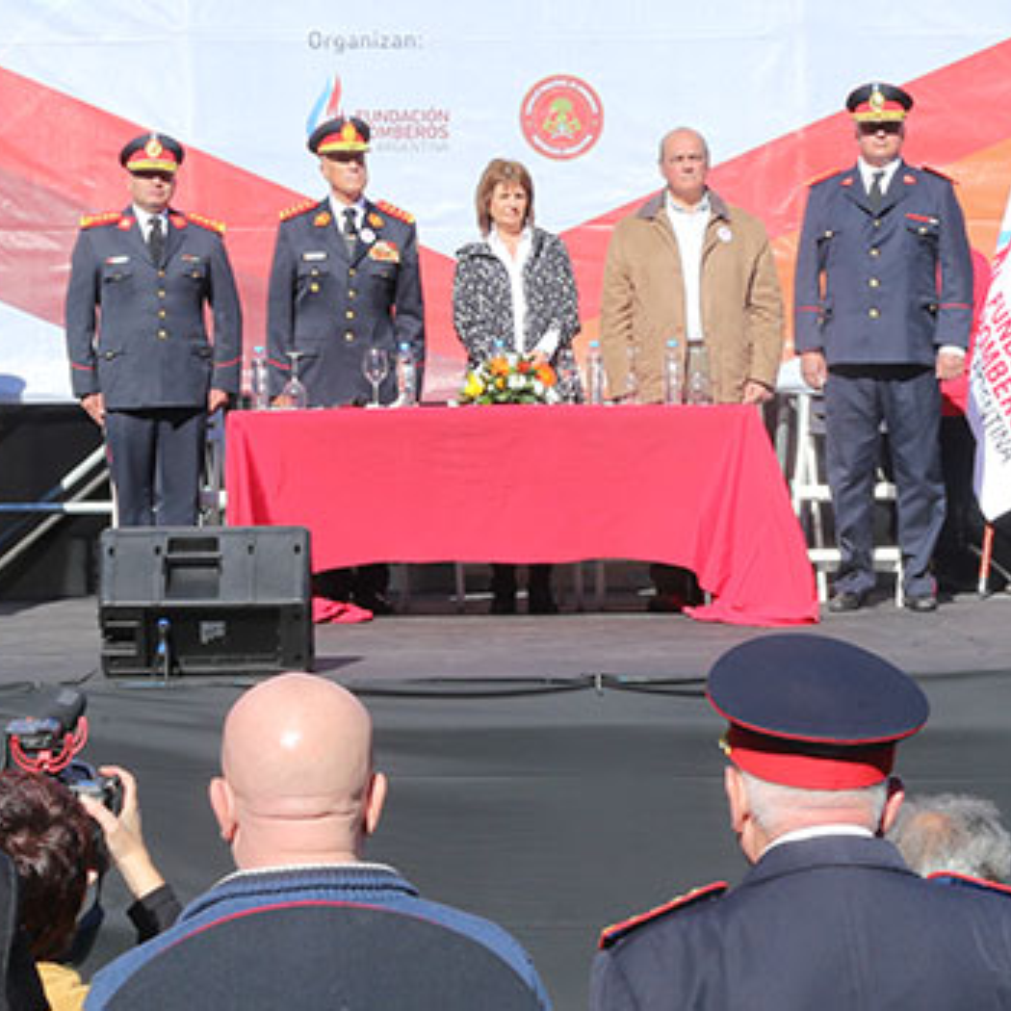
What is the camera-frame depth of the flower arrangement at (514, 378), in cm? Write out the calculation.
Edges: (465, 379), (558, 378)
Physical span parallel to the image plane ≈ 34.1 cm
Span in the image = sqrt((558 - 465)^2 + (379 - 378)^2) = 93 px
Focal length ≈ 2140 px
Distance = focal length * physical span / span in the image = 2140 * 34.1 / 93 = 784.7 cm
